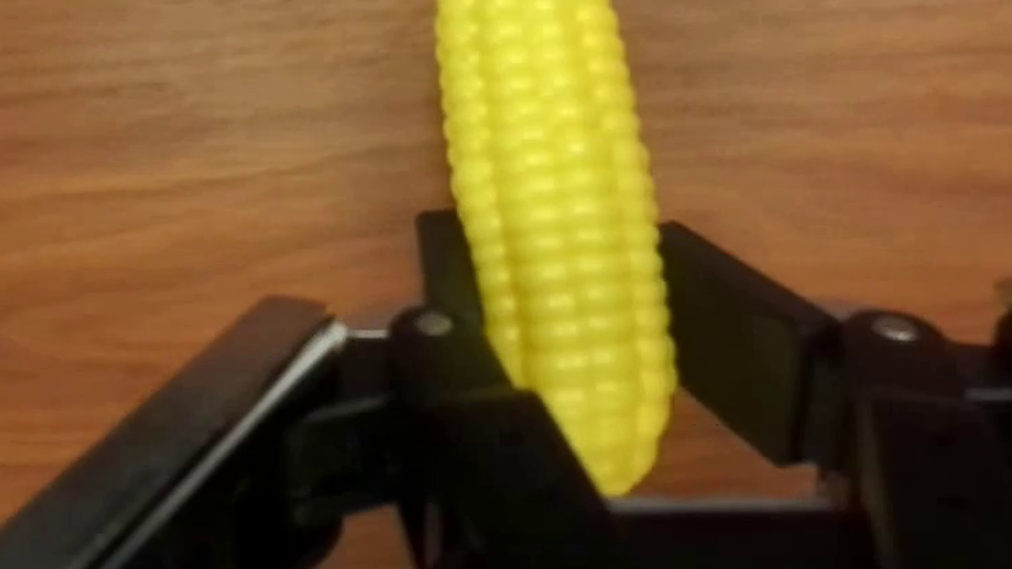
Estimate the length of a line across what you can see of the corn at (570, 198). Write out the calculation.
Actual size ≈ 3.1 cm
Endpoints: (458, 214), (654, 187)
Apparent size = √((654 − 458)² + (214 − 187)²) = 198 px
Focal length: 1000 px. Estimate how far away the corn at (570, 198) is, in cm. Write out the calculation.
Depth = focal length × actual size / apparent size = 1000 × 3.1 / 198 = 15.7 cm
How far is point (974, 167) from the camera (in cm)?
19.7
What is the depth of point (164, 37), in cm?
19.9
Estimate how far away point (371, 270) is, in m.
0.196
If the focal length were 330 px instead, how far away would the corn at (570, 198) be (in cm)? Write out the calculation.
Depth = focal length × actual size / apparent size = 330 × 3.1 / 198 = 5.2 cm
